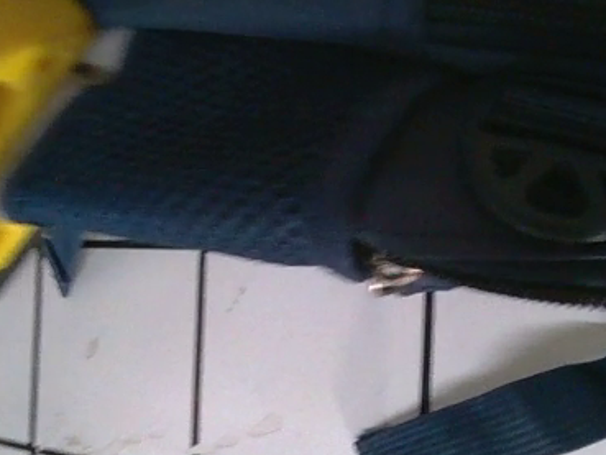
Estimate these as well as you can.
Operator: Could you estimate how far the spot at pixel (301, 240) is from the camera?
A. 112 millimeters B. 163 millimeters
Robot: A
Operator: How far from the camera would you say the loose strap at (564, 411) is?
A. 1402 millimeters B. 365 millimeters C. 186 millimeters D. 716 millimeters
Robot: C
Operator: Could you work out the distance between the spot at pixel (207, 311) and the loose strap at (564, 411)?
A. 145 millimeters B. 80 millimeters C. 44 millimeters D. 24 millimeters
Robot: A
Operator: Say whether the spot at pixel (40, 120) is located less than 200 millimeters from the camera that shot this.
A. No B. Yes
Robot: B
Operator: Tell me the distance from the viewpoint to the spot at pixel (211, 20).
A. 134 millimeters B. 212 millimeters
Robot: A
